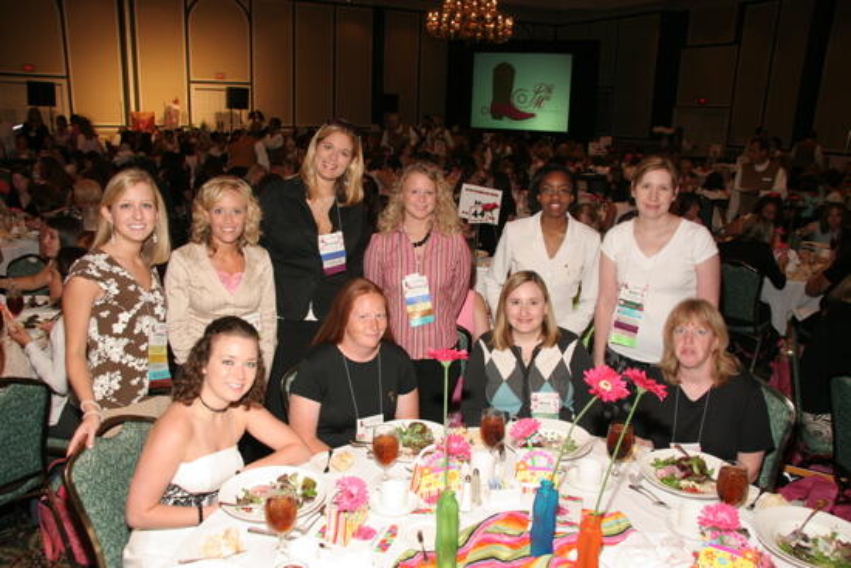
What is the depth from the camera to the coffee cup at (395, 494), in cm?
191.5
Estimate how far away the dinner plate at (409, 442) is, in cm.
233.8
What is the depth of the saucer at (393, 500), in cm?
192.1
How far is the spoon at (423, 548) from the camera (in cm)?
172.5
